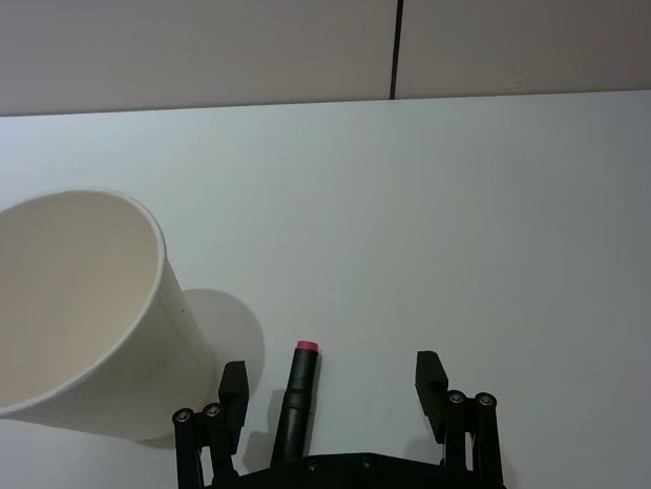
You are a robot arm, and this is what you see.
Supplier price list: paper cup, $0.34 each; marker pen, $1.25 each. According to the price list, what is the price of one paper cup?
$0.34
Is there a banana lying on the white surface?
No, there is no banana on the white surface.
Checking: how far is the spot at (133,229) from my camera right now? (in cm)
17.7
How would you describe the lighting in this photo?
The lighting is rather dim, with soft shadows falling on the white surface.
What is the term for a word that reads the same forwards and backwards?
A palindrome
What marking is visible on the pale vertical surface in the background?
A dark, nearly vertical line
